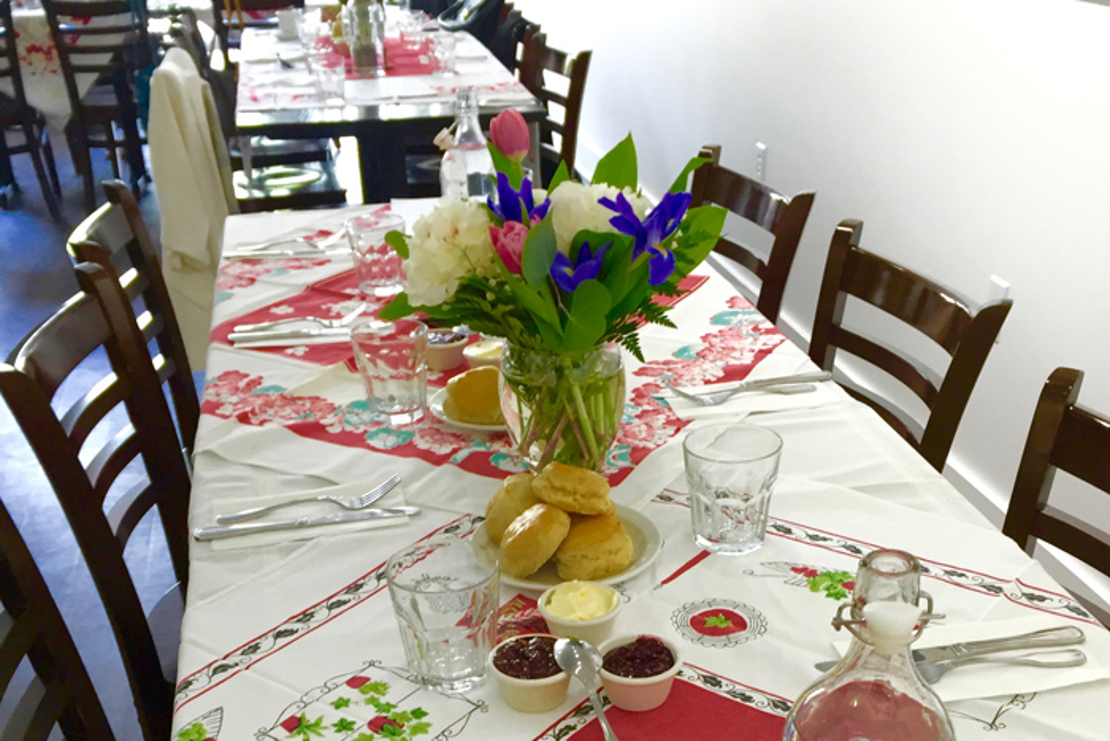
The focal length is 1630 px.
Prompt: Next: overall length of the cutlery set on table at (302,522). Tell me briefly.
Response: I'd guess 0.22 m.

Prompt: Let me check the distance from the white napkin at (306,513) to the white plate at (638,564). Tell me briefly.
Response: That's roughly 0.34 m.

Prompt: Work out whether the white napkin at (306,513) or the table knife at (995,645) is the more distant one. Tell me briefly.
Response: That would be the white napkin.

